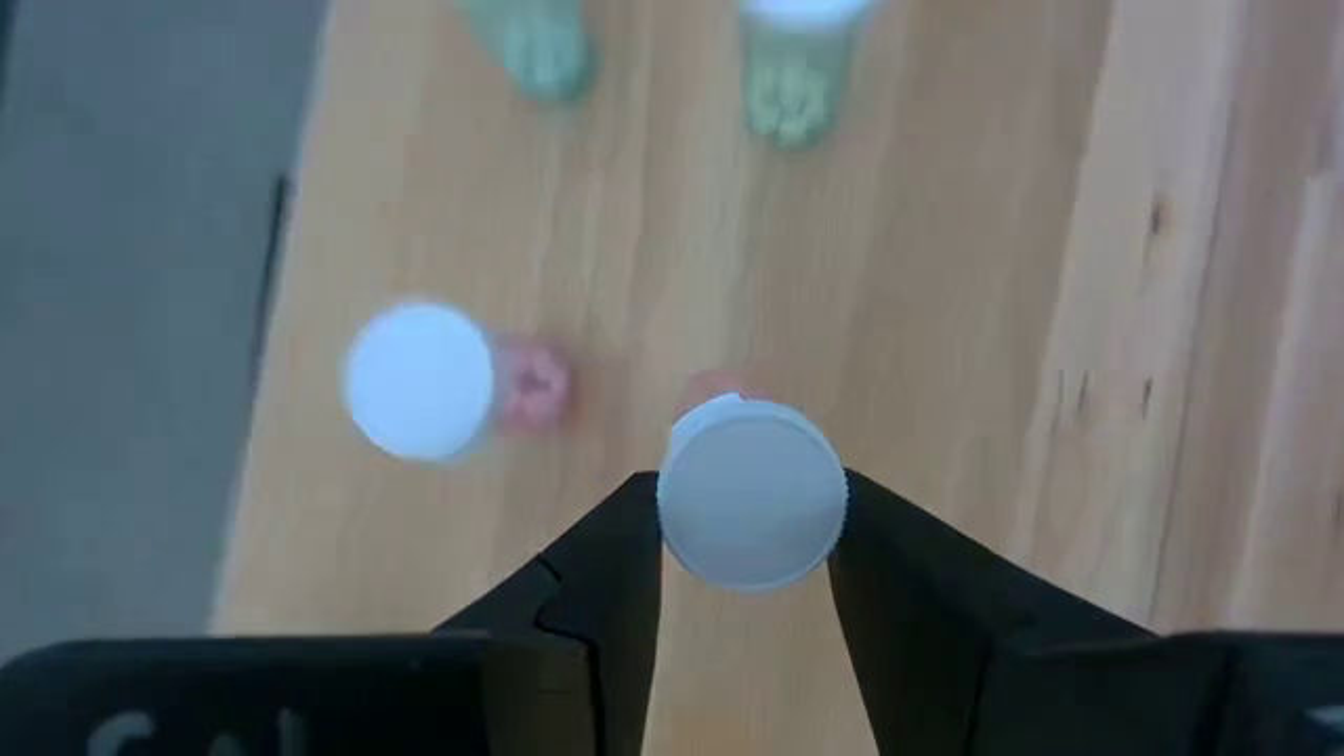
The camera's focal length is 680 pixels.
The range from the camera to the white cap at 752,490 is 9.1 cm.
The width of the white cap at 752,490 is 2.6 cm.
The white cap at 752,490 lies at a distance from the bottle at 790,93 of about 11.2 cm.
